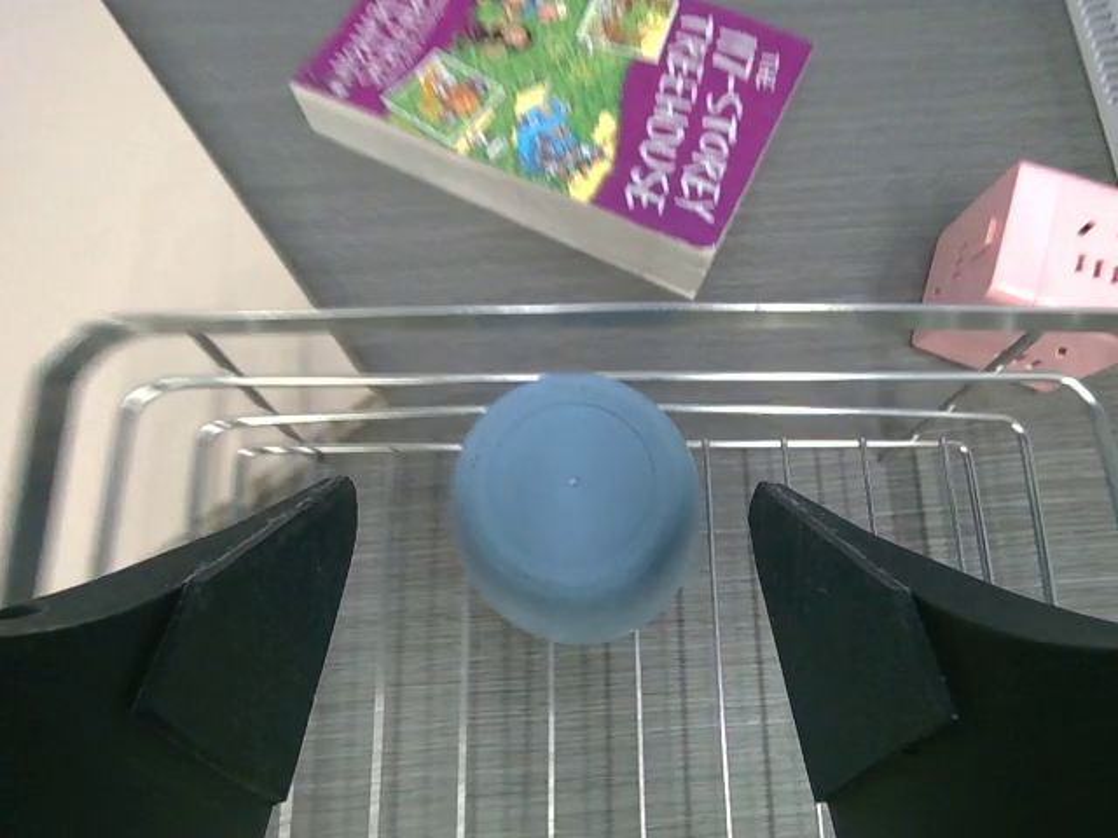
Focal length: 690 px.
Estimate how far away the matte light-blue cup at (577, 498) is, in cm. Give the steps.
True span ≈ 6.0 cm
Edges: (577, 374), (577, 641)
Span in pixels = 641 − 374 = 267 px
Depth = focal length × true span ÷ span in pixels = 690 × 6.0 ÷ 267 = 15.5 cm
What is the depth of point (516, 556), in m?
0.14
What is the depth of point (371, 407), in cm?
28.3
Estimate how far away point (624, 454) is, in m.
0.15
